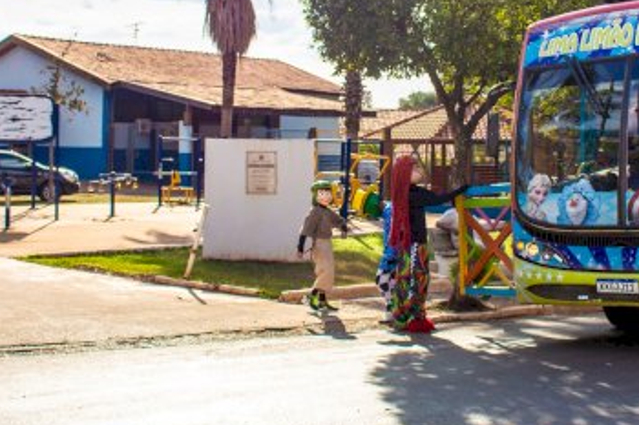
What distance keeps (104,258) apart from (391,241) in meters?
6.89

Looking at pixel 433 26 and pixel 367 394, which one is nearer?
pixel 367 394

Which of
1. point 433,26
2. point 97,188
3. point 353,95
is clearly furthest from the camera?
point 97,188

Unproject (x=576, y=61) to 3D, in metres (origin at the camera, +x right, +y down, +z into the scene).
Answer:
(2.45, -1.44, 10.95)

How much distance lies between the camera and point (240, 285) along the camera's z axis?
1575cm

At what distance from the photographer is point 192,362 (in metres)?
10.3

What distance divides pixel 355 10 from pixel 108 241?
29.7ft

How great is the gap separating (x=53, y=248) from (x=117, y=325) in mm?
7277

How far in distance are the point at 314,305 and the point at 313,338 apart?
6.12 ft

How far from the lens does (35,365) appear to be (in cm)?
1014

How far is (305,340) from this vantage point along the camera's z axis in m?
11.8

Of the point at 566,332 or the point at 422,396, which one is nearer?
the point at 422,396

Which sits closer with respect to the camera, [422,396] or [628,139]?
[422,396]

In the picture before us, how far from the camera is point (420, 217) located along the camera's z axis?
504 inches

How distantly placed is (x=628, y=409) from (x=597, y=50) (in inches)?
157

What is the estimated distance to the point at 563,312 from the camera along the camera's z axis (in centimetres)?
1480

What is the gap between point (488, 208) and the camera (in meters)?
14.0

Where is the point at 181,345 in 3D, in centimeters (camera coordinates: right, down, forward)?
(-129, 125, 1134)

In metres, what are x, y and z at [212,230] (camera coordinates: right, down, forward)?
(-1.63, 0.27, 18.28)

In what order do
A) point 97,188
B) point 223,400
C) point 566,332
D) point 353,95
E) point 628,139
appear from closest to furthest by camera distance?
point 223,400, point 628,139, point 566,332, point 353,95, point 97,188

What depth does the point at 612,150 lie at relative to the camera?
10412mm

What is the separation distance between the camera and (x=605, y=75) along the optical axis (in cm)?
1066

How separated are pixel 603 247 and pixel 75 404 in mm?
4816
